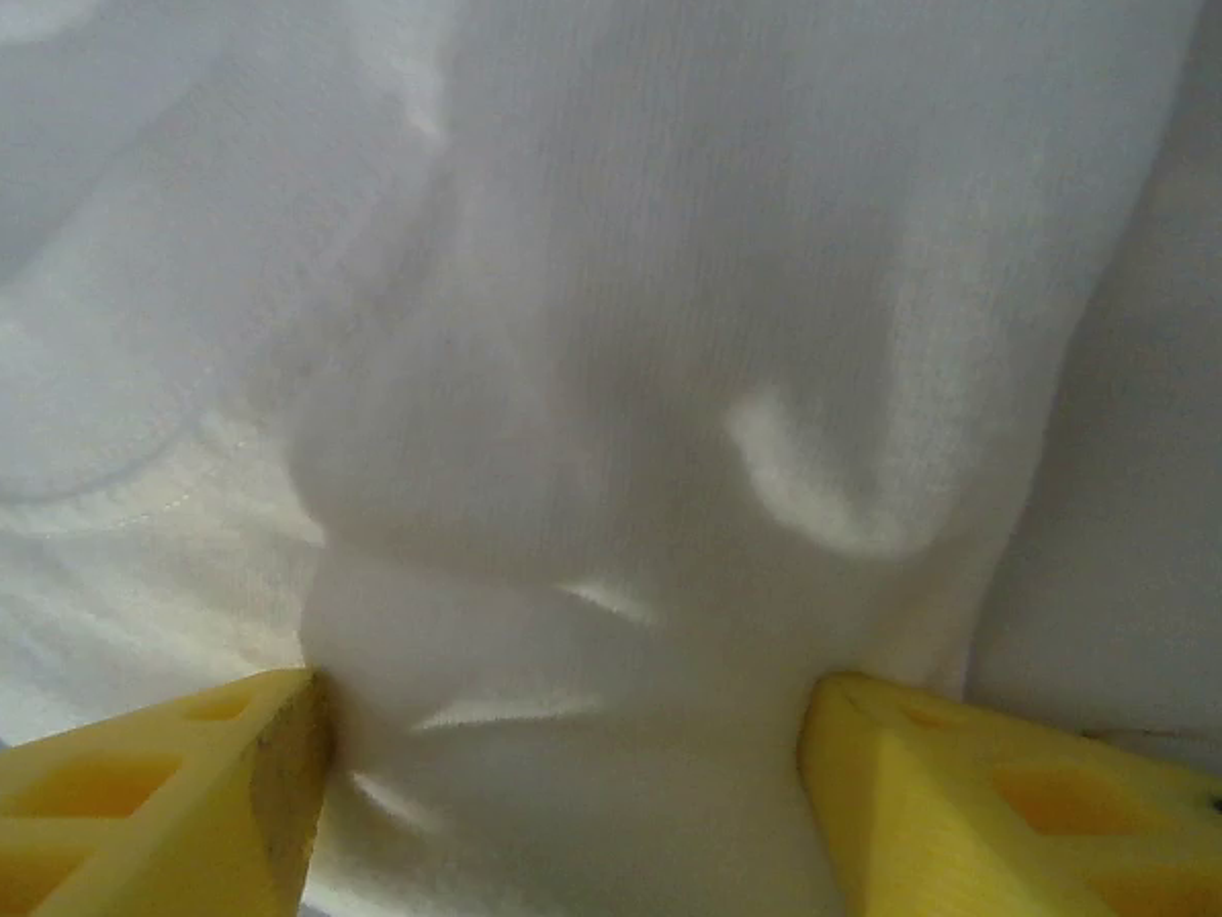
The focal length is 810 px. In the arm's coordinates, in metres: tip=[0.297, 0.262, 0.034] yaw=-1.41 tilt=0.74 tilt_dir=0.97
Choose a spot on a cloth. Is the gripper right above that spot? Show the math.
Cloth: at (641, 281)
Spot straight below the gripper: (574, 713)
Offset right in the image ~ 0.011 m
Offset up in the image ~ 0.048 m
Image right, in the arm's axes = (cos(yaw), sin(yaw)) = (cos(-1.41), sin(-1.41)) = (0.160, -0.987)
Image up, in the arm's axes = (-sin(yaw), cos(yaw)) = (0.987, 0.160)
Move = offset right * image right + offset up * image up = 0.011 * (0.160, -0.987) + 0.048 * (0.987, 0.160) = (0.049, -0.003) m
Goal = tip + move = (0.297, 0.262) + (0.049, -0.003) = (0.346, 0.259) m
Distance to move = sqrt(0.049**2 + (-0.003)**2) = 0.049 m
Lined up (within 0.02 m)? 0.049 >= 0.02, so no
